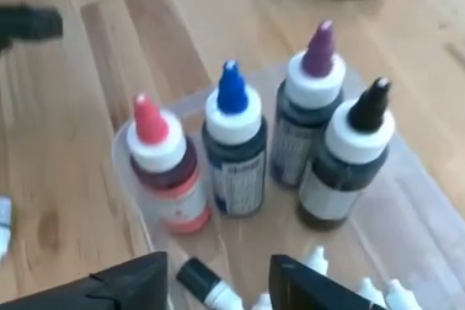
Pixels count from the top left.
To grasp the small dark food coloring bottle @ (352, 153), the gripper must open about 3.1 cm.
